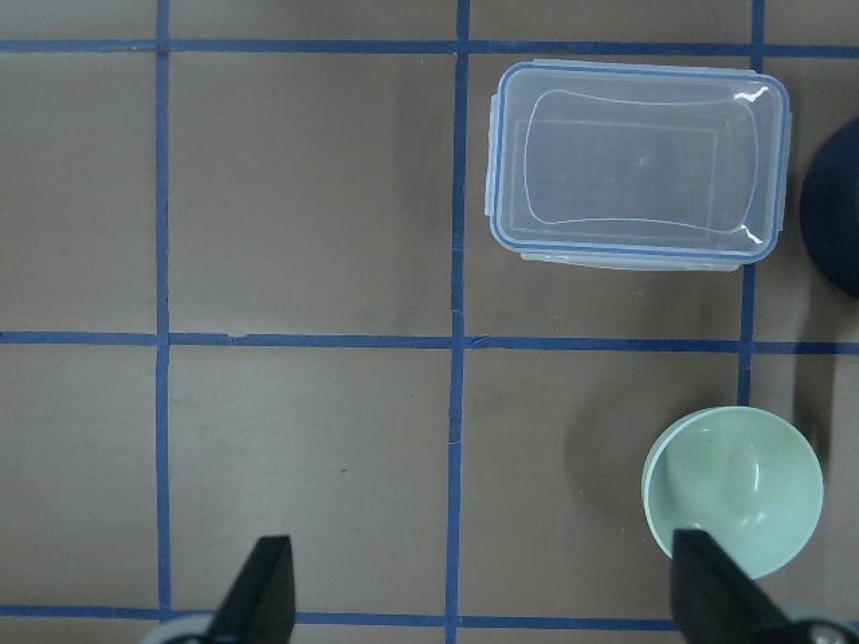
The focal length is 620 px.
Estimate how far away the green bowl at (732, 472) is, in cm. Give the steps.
Actual size: about 13.7 cm
Edge pixels: (644, 464), (820, 510)
Size in pixels = sqrt((820 - 644)^2 + (510 - 464)^2) = 182 px
Distance = focal length * actual size / size in pixels = 620 * 13.7 / 182 = 46.7 cm
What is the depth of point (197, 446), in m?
0.523
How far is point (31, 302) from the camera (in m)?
0.518
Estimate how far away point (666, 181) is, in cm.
43.4
